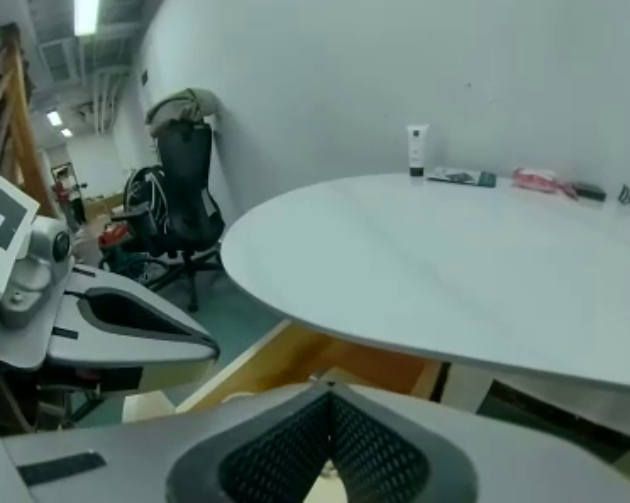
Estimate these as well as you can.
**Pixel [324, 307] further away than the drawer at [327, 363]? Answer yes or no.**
no

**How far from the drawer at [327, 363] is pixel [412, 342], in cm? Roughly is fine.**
29

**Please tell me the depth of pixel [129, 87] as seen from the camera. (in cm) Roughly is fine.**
279

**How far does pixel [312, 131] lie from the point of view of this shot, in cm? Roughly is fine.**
90

